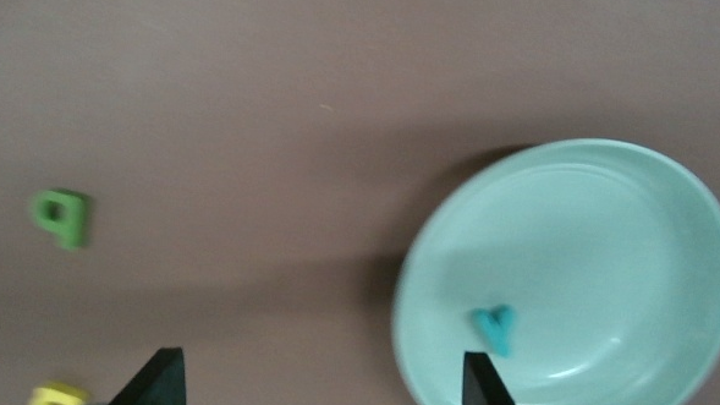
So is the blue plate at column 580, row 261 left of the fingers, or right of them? Right.
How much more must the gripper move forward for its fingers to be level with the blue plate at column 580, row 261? Approximately 0.118m.
